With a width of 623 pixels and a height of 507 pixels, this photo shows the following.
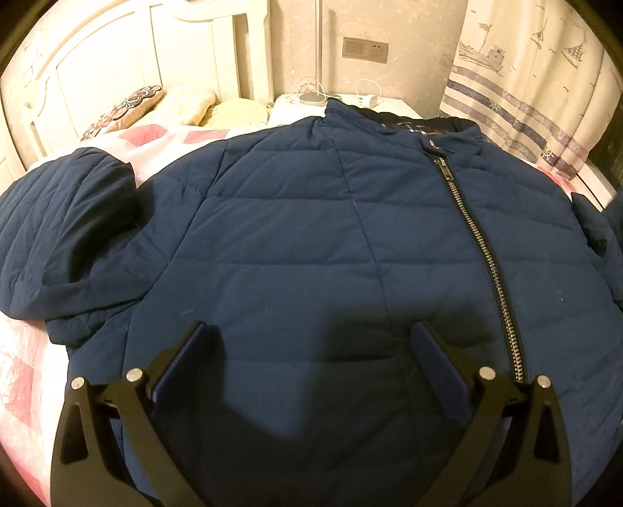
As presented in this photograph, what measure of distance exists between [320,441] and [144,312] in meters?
0.107

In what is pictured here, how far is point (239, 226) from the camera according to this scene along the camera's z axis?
138 millimetres

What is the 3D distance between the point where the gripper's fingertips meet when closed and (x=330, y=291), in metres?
0.025

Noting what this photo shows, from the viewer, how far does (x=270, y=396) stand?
0.285ft

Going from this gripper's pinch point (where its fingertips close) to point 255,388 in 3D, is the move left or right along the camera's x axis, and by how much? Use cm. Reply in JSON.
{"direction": "left", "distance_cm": 2.3}

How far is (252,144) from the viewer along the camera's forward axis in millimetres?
187

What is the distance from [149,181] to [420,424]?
25.2 cm

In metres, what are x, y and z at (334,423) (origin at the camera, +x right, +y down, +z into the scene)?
(0.010, 0.067, 0.081)

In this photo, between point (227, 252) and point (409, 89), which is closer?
point (227, 252)

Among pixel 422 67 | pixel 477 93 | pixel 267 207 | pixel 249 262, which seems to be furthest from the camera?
pixel 422 67

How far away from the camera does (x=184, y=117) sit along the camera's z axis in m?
0.536

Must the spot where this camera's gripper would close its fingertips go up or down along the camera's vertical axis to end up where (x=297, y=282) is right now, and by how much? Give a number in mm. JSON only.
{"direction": "up", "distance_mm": 22}

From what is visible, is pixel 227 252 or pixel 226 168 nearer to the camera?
pixel 227 252

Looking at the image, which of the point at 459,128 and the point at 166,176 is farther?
the point at 459,128

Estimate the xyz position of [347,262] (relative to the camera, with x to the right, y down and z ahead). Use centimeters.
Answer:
(1.9, 0.2, 12.6)

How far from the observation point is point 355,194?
15.7 centimetres

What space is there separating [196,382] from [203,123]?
740mm

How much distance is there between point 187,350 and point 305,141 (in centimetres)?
17.7

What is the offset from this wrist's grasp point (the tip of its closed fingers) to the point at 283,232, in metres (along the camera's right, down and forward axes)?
(-0.015, -0.049, 0.006)

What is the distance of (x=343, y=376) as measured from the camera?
0.308 ft

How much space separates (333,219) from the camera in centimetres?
14.3

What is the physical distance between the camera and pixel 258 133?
20.0 centimetres

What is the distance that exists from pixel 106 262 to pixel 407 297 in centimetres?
17.4

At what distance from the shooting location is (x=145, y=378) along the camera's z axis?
0.061 metres

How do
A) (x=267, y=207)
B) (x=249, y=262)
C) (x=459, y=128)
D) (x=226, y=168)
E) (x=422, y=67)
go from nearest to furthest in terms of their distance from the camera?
1. (x=249, y=262)
2. (x=267, y=207)
3. (x=226, y=168)
4. (x=459, y=128)
5. (x=422, y=67)

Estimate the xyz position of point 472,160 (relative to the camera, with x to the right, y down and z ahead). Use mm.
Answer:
(163, -99, 187)

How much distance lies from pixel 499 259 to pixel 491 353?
0.069 meters
